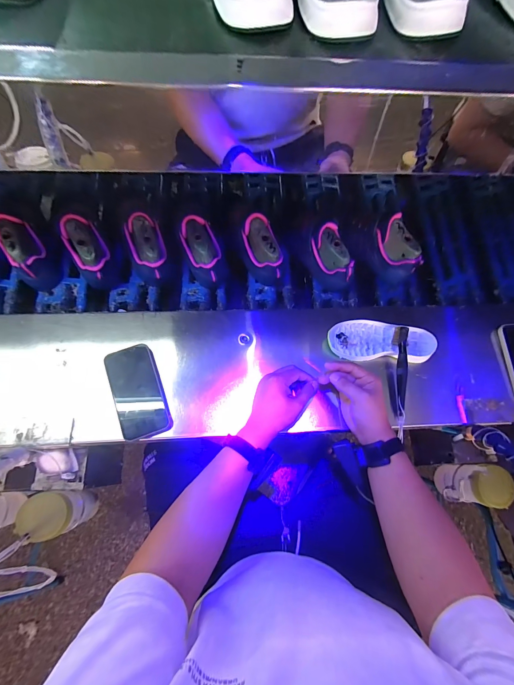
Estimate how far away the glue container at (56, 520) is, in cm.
54.5
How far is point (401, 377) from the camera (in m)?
0.532
